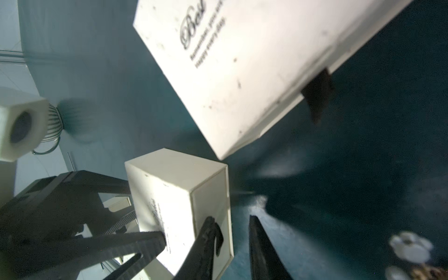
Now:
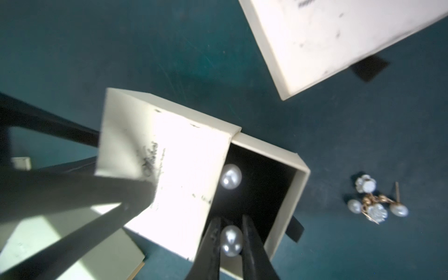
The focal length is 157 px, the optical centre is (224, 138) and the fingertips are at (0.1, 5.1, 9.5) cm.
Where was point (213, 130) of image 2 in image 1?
[176, 188]
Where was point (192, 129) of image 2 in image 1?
[165, 188]
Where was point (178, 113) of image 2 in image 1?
[157, 176]
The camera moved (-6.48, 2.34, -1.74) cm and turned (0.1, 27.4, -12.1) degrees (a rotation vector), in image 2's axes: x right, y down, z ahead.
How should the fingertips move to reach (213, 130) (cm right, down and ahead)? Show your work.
In image 1: (176, 188)
Lens distortion: small
With the camera's turn undone = (176, 188) rotated by (-0.1, -27.4, 12.1) degrees = (56, 181)
Shift in x = 56 - 213 = -157 px
Pixels from centre = 56 - 224 = -168 px
Depth = (focal length * move right - pixels from centre * move ahead) / shift = (157 * (-6.48) - (-168) * (-1.74)) / (-157) = (-1017.36 - 292.32) / (-157) = -1309.68 / (-157) = 8.3 cm
Right of the camera = (x - centre x) * depth / focal length = (213 - 224) * 8.3 / 157 = -0.6 cm
Down from the camera = (y - centre y) * depth / focal length = (130 - 138) * 8.3 / 157 = -0.4 cm
From the fingertips = (right, down, depth) - fingertips = (-0.6, -0.4, 8.3) - (0.1, 5.1, 9.5) = (-0.7, -5.5, -1.2) cm
Would the fingertips close on that exact spot? no
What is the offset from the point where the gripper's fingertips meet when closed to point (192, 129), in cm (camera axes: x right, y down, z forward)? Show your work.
In image 1: (165, 188)
Lens distortion: small
With the camera's turn undone = (165, 188) rotated by (-0.1, -27.4, 12.1) degrees = (34, 180)
Shift in x = 34 - 192 = -158 px
Pixels from centre = 34 - 224 = -190 px
Depth = (focal length * move right - pixels from centre * move ahead) / shift = (157 * (-6.48) - (-190) * (-1.74)) / (-158) = (-1017.36 - 330.6) / (-158) = -1347.96 / (-158) = 8.5 cm
Right of the camera = (x - centre x) * depth / focal length = (192 - 224) * 8.5 / 157 = -1.7 cm
Down from the camera = (y - centre y) * depth / focal length = (129 - 138) * 8.5 / 157 = -0.5 cm
From the fingertips = (right, down, depth) - fingertips = (-1.7, -0.5, 8.5) - (0.1, 5.1, 9.5) = (-1.8, -5.6, -1.0) cm
Would the fingertips close on that exact spot? no
